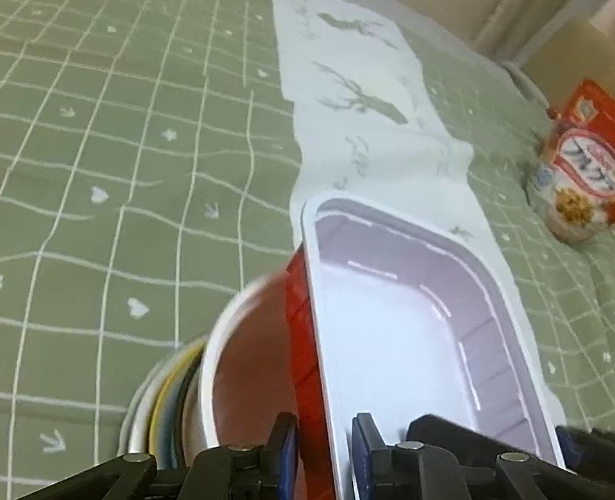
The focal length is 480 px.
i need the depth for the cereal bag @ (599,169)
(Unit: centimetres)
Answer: 69.4 centimetres, roughly.
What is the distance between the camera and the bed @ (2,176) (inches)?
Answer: 12.1 inches from the camera.
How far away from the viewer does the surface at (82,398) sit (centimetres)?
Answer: 24.5 centimetres.
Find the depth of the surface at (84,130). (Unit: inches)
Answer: I'd say 14.8 inches.
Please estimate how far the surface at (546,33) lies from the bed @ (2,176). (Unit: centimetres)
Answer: It's about 219.1 centimetres.
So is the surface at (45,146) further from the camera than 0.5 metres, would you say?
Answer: No.
